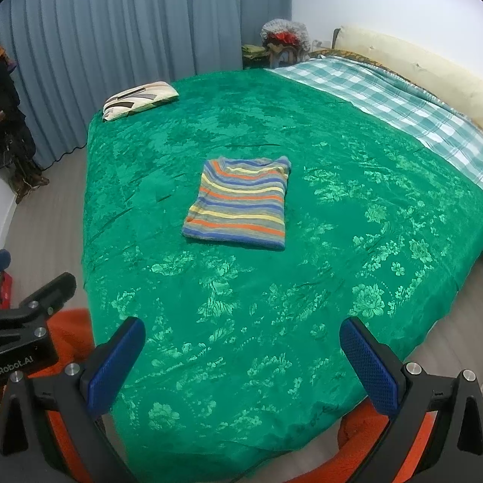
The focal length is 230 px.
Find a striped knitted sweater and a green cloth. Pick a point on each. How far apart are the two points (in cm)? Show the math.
Striped knitted sweater: pixel (238, 206), depth ≈ 42.6 cm
Green cloth: pixel (242, 371), depth ≈ 28.0 cm
Gap across the image ≈ 24.5 cm
Depth gap = 42.6 − 28.0 = 14.6 cm
Straight-line distance = √(gap across the image² + depth gap²) = √(24.5² + 14.6²) = 28.5 cm
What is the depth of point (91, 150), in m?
0.685
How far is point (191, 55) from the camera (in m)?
1.513
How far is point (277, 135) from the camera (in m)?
0.637
